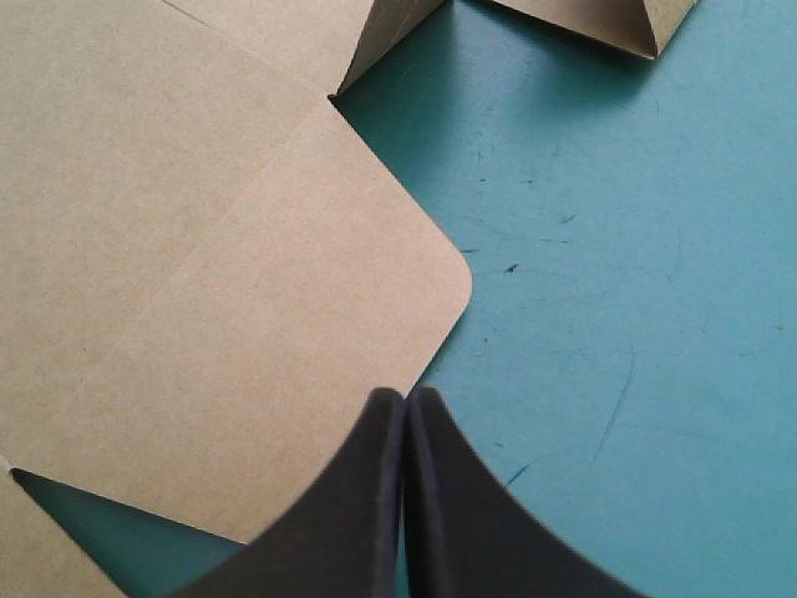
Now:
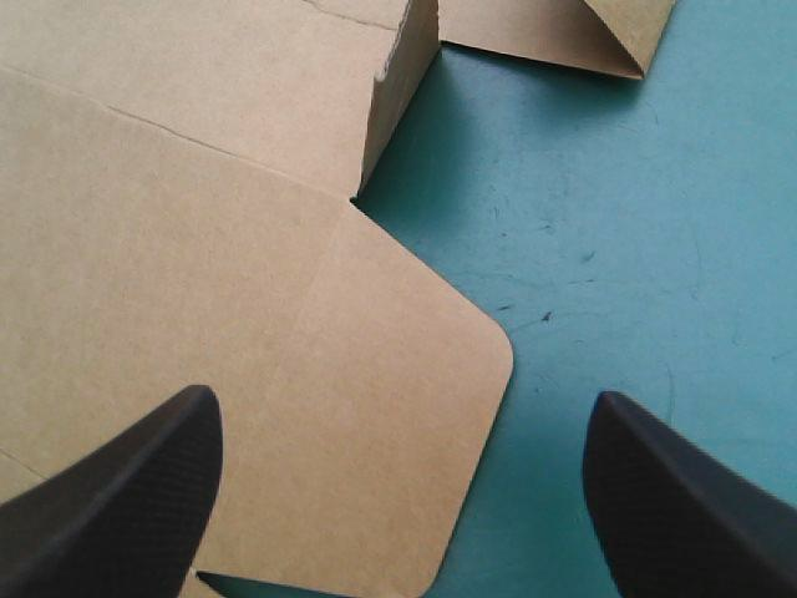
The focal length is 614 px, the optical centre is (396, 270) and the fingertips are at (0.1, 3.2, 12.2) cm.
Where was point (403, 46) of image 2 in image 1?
out of view
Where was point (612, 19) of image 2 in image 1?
out of view
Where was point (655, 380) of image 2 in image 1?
[616, 354]
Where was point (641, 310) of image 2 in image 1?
[613, 282]
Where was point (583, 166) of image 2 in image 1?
[577, 133]
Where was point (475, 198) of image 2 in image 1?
[459, 139]
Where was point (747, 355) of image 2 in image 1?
[715, 347]
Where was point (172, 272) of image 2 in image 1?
[96, 126]
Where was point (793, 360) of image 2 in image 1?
[761, 360]
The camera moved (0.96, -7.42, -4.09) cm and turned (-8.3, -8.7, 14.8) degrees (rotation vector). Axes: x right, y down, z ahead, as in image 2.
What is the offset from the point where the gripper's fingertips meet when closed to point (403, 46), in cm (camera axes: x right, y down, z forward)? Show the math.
In image 1: out of view, so can't triangulate
Depth by eye: about 24.6 cm
Right of the camera = (x - centre x) * depth / focal length = (403 - 396) * 24.6 / 614 = 0.3 cm
Down from the camera = (y - centre y) * depth / focal length = (46 - 270) * 24.6 / 614 = -9.0 cm
From the fingertips = (right, down, depth) - fingertips = (0.3, -9.0, 24.6) - (0.1, 3.2, 12.2) = (0.2, -12.2, 12.4) cm
Would the fingertips close on that exact spot? no
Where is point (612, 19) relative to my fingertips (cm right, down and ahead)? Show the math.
In image 1: out of view, so can't triangulate
Depth by eye: about 26.5 cm
Right of the camera: about 9.2 cm
Down from the camera: about -10.7 cm
From the fingertips = (right, down, depth) - fingertips = (9.2, -10.7, 26.5) - (0.1, 3.2, 12.2) = (9.1, -13.9, 14.3) cm
Would the fingertips close on that exact spot? no
